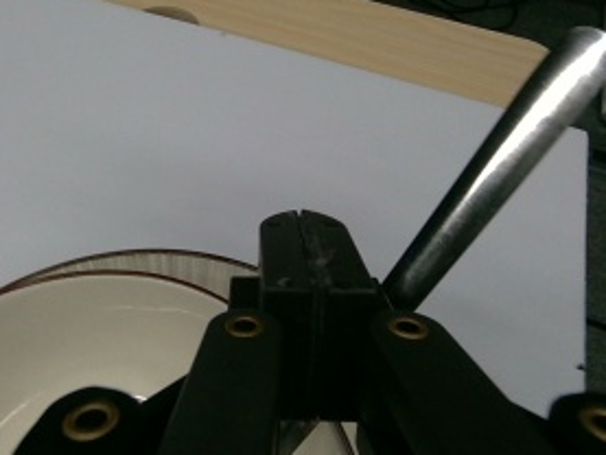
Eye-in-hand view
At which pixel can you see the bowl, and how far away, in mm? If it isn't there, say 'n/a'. <40, 379>, 110 millimetres
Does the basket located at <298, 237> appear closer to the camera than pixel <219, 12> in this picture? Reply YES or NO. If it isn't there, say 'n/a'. n/a
